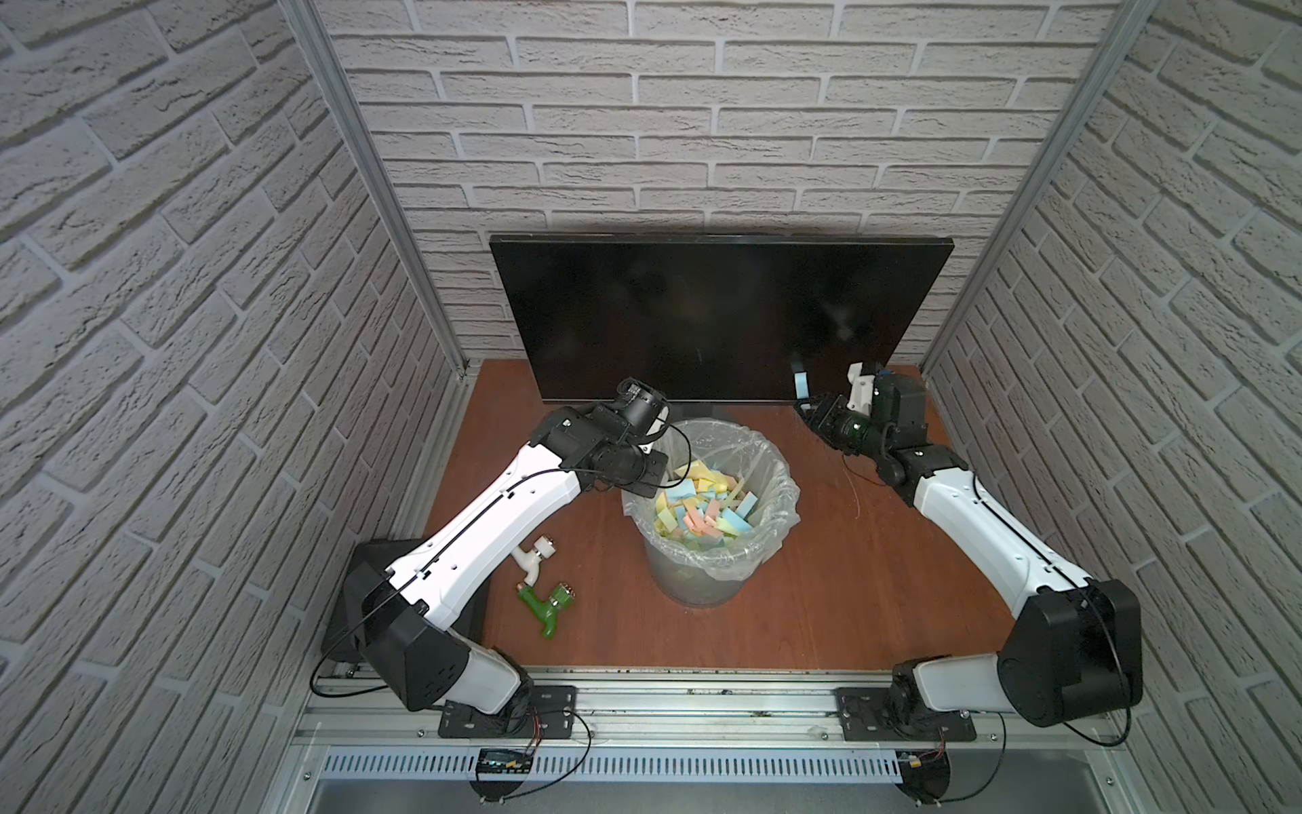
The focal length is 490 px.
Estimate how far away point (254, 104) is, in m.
0.64
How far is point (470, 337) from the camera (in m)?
1.21
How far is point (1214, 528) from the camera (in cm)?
60.5
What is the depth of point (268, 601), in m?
0.68
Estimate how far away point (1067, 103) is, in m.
0.80
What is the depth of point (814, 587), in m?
0.89
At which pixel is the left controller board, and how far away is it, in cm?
(489, 760), 73.4 cm
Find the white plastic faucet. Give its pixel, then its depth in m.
(527, 561), 0.896 m
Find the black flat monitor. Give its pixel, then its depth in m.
(713, 318), 0.977 m
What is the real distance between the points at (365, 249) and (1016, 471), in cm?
128.8
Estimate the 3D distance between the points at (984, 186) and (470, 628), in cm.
119.1
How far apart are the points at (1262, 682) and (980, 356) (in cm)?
66.6
